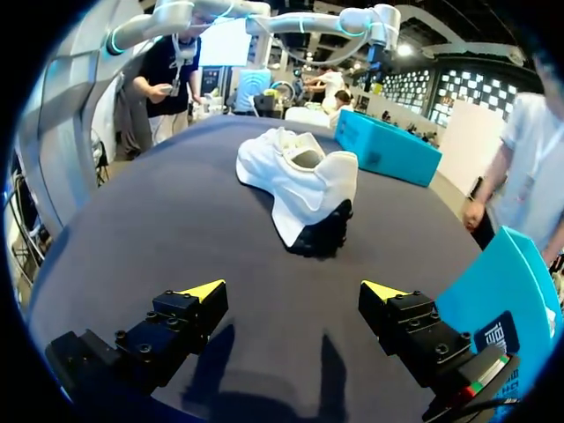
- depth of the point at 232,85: 353 centimetres
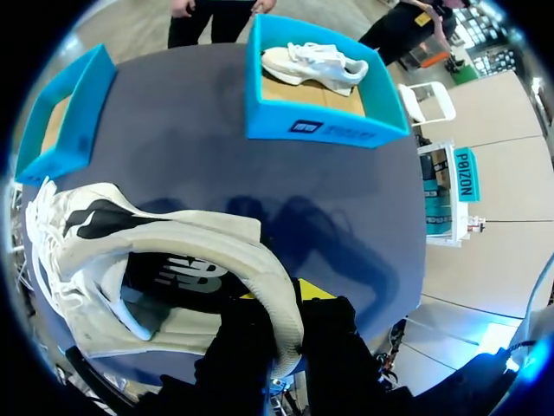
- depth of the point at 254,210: 36 centimetres
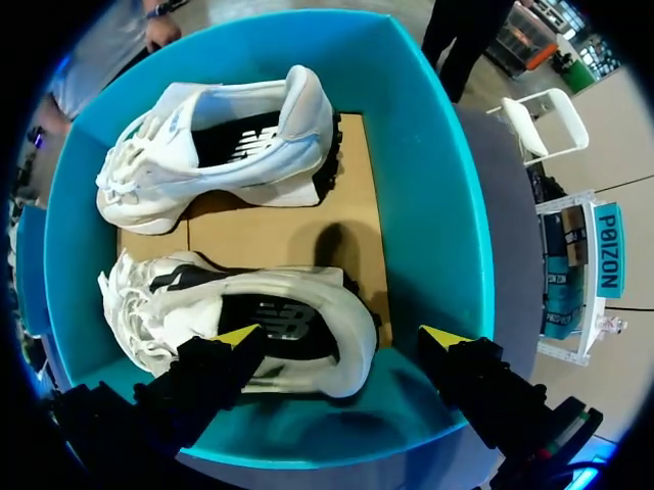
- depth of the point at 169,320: 10 centimetres
